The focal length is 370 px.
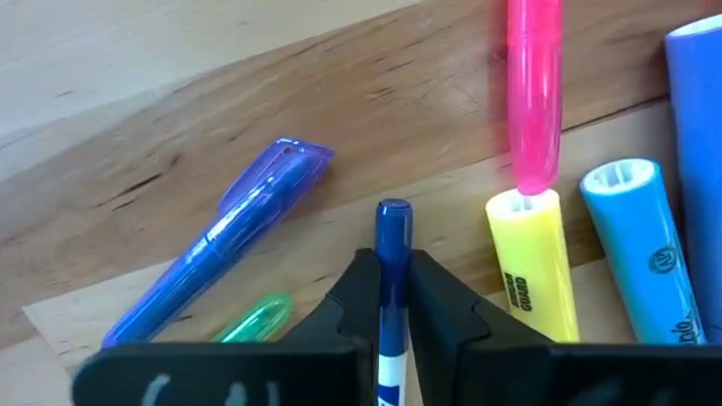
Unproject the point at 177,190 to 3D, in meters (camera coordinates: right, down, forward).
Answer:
(-0.050, -0.005, 0.097)

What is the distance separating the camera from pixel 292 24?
8.7cm

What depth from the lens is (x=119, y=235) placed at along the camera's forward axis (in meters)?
0.100

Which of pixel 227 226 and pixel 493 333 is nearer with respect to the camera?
pixel 493 333

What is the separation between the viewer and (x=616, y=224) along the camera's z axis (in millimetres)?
98

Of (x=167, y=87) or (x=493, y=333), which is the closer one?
(x=493, y=333)

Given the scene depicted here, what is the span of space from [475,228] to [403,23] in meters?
0.060

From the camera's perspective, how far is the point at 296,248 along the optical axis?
0.106m

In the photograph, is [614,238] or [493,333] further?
[614,238]

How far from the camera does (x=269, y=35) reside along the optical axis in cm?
8.7

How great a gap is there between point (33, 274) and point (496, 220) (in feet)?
0.424

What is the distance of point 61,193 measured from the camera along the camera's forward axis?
3.73 inches

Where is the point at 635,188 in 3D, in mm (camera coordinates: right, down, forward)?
(70, -5, 93)

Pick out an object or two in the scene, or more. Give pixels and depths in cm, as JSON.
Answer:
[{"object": "purple marker", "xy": [226, 236], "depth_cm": 9.3}, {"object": "blue cap", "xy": [393, 220], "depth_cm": 9.6}]

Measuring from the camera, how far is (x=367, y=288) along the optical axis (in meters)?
0.079

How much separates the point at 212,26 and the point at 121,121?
0.033 meters

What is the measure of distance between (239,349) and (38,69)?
9.4 cm

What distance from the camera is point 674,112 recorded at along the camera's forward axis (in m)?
0.098
